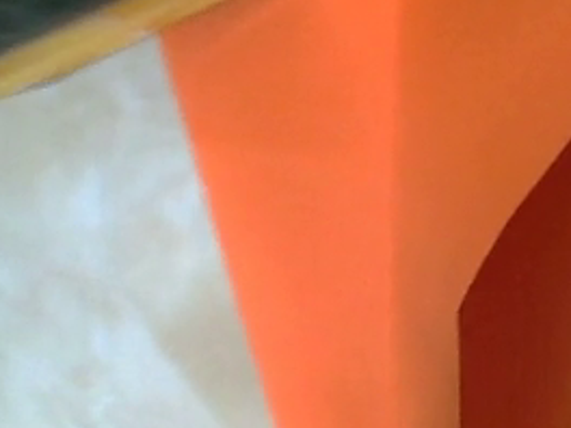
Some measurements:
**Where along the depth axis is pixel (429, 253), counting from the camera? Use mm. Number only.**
97

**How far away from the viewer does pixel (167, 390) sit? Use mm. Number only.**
142

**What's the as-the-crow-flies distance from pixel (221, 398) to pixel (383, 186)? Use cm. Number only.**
4.9

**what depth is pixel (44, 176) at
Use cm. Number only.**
16.2

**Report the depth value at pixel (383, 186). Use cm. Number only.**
10.1

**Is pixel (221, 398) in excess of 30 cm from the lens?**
no

